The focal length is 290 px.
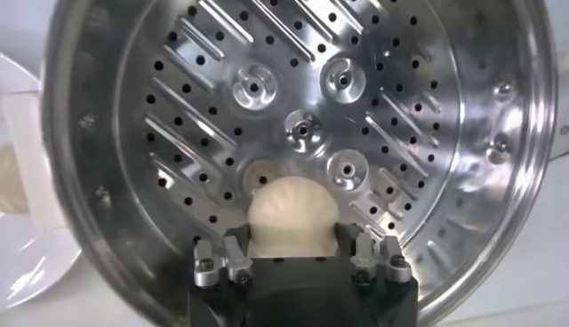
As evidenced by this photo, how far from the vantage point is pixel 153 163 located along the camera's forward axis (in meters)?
0.223

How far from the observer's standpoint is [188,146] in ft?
0.743

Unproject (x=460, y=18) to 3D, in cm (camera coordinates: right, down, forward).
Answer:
(13.6, -11.7, 22.6)

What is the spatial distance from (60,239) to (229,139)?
280mm

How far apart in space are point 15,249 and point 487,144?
0.512 meters

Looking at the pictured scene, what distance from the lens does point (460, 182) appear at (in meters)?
0.249

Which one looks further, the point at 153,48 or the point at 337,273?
the point at 153,48

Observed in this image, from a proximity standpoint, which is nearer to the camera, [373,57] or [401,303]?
[401,303]

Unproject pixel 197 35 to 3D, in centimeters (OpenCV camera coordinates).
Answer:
(-6.5, -9.7, 21.1)

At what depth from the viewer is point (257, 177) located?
0.788ft

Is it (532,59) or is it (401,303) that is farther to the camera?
(532,59)

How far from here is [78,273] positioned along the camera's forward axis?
1.225ft

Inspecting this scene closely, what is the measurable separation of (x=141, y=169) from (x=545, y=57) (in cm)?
28.7

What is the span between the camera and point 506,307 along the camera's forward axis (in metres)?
0.509

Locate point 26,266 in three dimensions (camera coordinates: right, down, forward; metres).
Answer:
(-0.314, 0.117, 0.349)

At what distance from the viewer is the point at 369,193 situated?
258 millimetres

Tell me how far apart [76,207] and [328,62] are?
0.196 meters

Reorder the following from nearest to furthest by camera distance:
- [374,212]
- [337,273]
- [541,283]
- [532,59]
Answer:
1. [337,273]
2. [532,59]
3. [374,212]
4. [541,283]

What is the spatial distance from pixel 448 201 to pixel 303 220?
13.2 centimetres

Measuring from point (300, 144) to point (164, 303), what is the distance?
0.486 feet

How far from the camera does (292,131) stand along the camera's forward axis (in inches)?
9.32

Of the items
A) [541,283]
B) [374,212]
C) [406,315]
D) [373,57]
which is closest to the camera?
[406,315]

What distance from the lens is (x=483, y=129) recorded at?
0.771 ft
